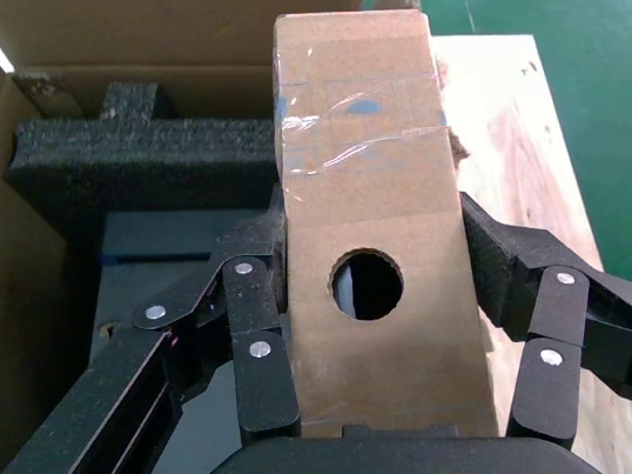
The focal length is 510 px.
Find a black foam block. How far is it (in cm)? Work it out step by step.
Location: (130, 161)
Opposite edges: (122, 84), (155, 209)
Apparent size = sqrt((155 - 122)**2 + (209 - 84)**2) = 129 px
Real size ~ 11.0 cm
Distance = focal length * real size / apparent size = 510 * 11.0 / 129 = 43.5 cm
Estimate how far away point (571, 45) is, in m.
1.48
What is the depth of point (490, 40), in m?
1.31
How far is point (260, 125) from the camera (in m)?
0.42
